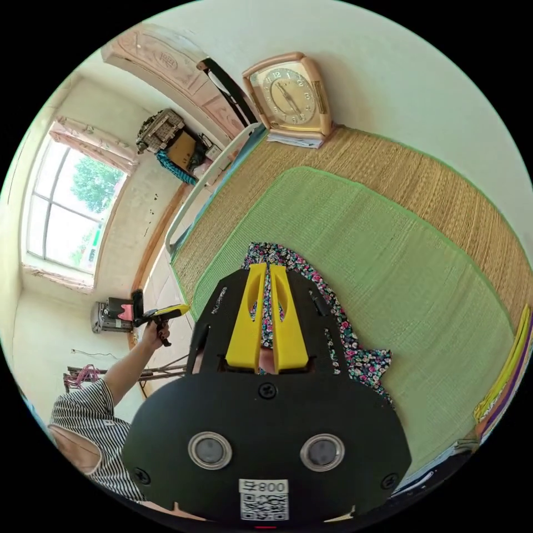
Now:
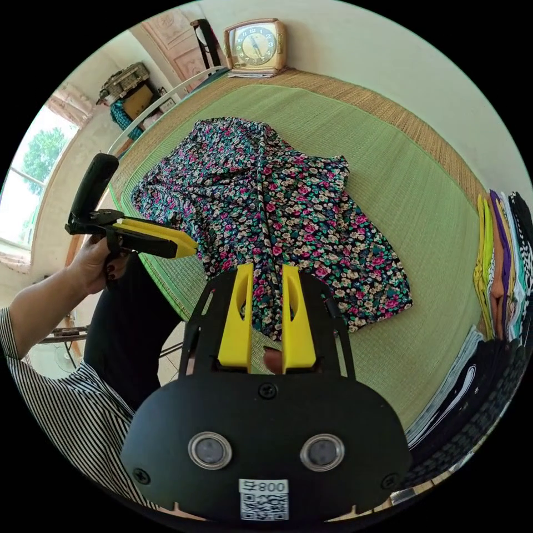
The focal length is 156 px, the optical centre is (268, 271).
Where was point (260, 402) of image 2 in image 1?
on the gripper
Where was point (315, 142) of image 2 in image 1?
[380, 307]
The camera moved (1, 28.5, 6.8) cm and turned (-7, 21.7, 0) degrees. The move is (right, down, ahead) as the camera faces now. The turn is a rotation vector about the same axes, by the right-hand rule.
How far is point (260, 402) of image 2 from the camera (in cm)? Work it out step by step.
Same point in image 1: it moves with the camera, so can't triangulate
Estimated depth ≈ 4.1 cm
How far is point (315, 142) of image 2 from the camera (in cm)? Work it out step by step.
Same point in image 1: (380, 307)
Lens distortion: too large to triangulate
Estimated depth ≈ 23.8 cm
